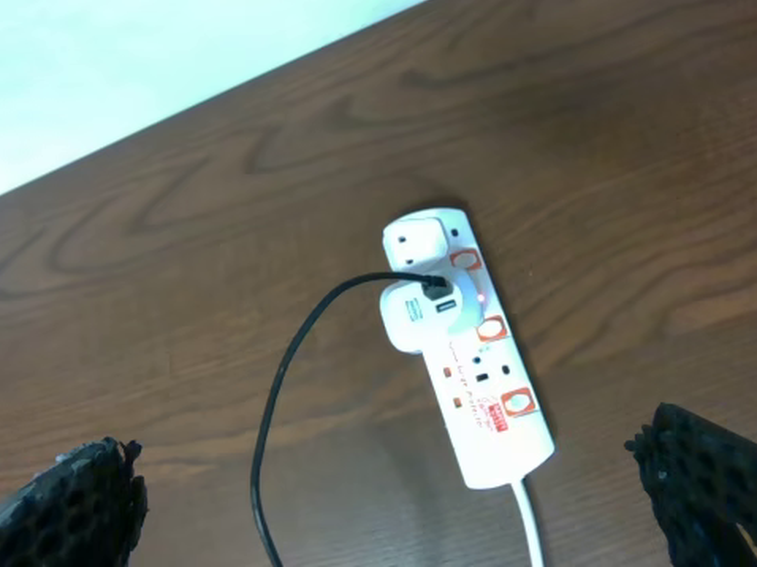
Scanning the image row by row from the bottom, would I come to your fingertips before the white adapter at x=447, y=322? Yes.
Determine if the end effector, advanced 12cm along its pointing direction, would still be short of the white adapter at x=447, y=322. Yes.
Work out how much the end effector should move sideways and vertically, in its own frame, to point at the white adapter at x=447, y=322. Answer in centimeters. Right: 5.2cm, then down: 9.9cm.
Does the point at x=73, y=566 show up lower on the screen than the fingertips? Yes.
